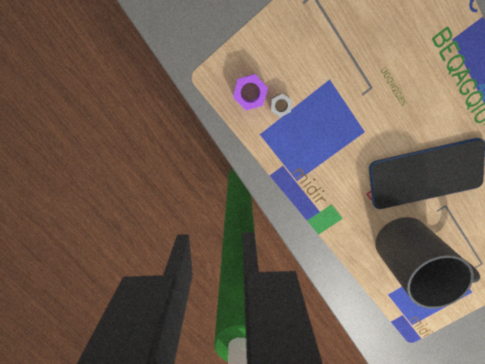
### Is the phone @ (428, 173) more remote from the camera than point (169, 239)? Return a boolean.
False

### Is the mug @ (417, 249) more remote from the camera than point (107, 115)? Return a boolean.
False

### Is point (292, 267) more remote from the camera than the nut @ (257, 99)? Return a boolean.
True

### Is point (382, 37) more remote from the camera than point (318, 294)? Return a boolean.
False

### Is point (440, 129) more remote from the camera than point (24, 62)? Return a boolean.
False

